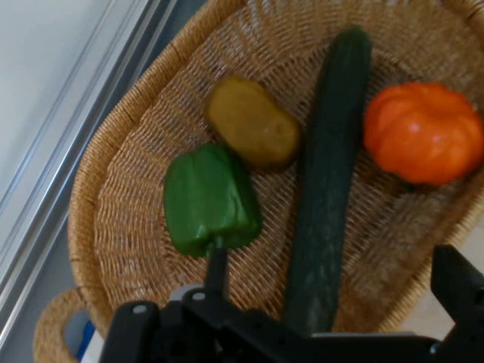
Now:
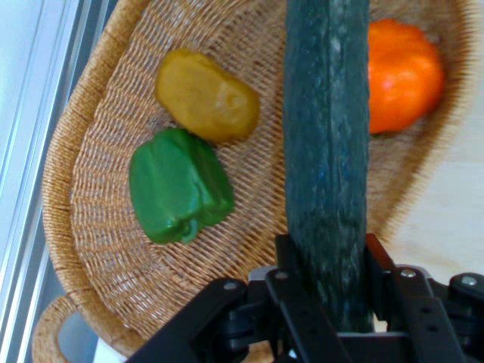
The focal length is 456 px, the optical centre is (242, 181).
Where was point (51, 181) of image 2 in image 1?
[86, 171]
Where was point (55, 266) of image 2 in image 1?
[71, 257]
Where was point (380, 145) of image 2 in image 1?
[414, 199]
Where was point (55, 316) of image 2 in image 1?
[64, 307]
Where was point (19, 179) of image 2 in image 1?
[39, 172]
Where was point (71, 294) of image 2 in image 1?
[82, 289]
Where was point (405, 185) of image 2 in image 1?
[443, 235]
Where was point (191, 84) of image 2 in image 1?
[244, 107]
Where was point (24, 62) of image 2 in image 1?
[71, 63]
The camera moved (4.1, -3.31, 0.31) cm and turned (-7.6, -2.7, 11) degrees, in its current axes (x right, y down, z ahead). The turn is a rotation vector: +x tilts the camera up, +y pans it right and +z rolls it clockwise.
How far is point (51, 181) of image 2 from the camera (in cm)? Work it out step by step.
Match in image 1: (86, 171)
Lens distortion: small
With the camera's turn undone = (86, 171) rotated by (7.6, 2.7, -11) degrees = (104, 139)
Disparity in x = 104 - 51 = 53 px
Pixels from centre = 104 - 242 = -138 px
Depth = (focal length · move right - pixels from centre · move ahead) / disparity = (456 · 4.1 - (-138) · 0.31) / 53 = (1869.6 - (-42.78)) / 53 = 1912.38 / 53 = 36.1 cm
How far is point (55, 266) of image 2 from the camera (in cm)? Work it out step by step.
Match in image 1: (71, 257)
Lens distortion: small
With the camera's turn undone = (71, 257) rotated by (7.6, 2.7, -11) degrees = (109, 224)
Disparity in x = 109 - 55 = 54 px
Pixels from centre = 109 - 242 = -133 px
Depth = (focal length · move right - pixels from centre · move ahead) / disparity = (456 · 4.1 - (-133) · 0.31) / 54 = (1869.6 - (-41.23)) / 54 = 1910.83 / 54 = 35.4 cm
